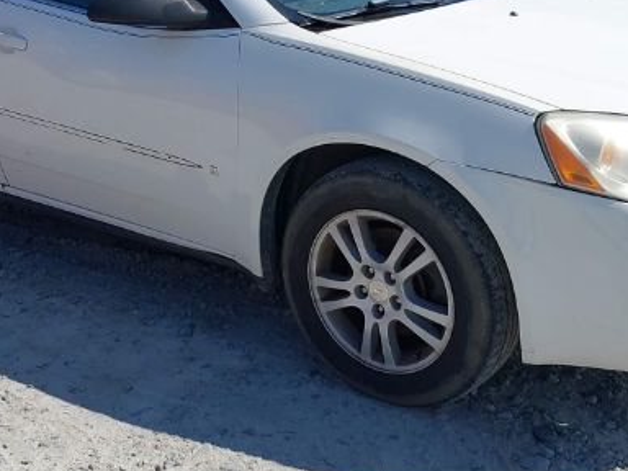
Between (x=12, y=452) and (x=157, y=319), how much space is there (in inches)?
34.7

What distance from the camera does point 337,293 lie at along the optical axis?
3.41 m

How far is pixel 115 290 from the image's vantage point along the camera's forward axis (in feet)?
13.9

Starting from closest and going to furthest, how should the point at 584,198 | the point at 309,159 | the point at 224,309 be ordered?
the point at 584,198, the point at 309,159, the point at 224,309

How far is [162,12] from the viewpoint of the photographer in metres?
3.41

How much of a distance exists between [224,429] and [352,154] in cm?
88

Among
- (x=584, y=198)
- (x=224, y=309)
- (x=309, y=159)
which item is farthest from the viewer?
(x=224, y=309)

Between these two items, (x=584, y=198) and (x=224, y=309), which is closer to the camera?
(x=584, y=198)

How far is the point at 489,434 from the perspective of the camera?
3272 millimetres

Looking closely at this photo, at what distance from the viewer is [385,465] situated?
314 centimetres

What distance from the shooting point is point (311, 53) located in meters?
3.29

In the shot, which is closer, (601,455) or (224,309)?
(601,455)

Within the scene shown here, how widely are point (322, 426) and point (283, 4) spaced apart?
1286 mm

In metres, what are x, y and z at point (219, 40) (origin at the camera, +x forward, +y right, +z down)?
(3.46, -0.29, -0.61)

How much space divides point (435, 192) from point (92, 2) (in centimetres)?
127

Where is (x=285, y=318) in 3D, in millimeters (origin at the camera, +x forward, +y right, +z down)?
(4009, -102, 288)

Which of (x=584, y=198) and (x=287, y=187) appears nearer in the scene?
(x=584, y=198)

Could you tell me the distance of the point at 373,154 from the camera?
324 centimetres

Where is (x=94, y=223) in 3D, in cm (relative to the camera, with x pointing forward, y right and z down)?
(399, -78, -4)

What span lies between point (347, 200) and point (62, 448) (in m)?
1.07

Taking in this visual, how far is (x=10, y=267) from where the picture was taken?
4428 mm

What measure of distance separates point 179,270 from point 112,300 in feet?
1.10

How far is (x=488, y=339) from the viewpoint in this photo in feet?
10.2
